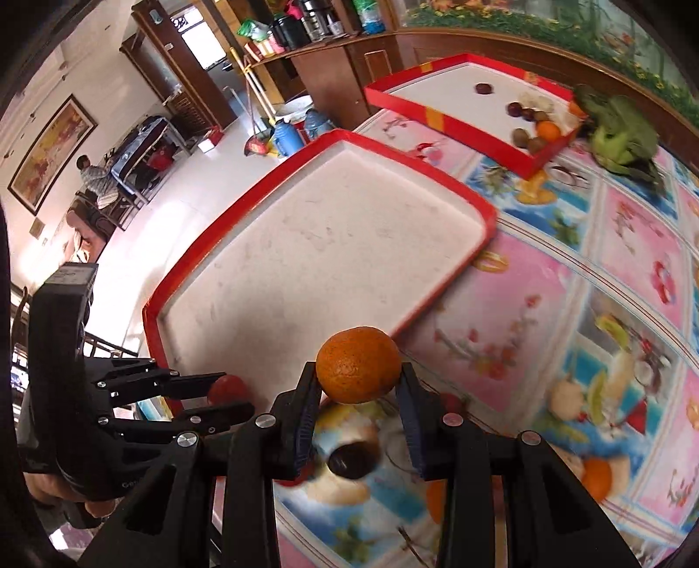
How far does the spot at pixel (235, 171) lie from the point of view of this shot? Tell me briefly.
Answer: The distance from the camera to the spot at pixel (235, 171) is 1.895 metres.
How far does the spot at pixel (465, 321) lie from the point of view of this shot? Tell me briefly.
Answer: The distance from the camera to the spot at pixel (465, 321) is 0.179 metres.
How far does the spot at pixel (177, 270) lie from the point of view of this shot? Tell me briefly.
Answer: The distance from the camera to the spot at pixel (177, 270) is 0.239 metres.
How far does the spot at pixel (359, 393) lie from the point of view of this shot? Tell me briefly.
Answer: The distance from the camera to the spot at pixel (359, 393) is 0.104 metres.
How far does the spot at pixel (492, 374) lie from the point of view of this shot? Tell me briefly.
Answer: The distance from the camera to the spot at pixel (492, 374) is 0.158 metres.
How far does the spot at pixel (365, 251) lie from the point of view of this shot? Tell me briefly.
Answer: The distance from the camera to the spot at pixel (365, 251) is 0.217 metres.
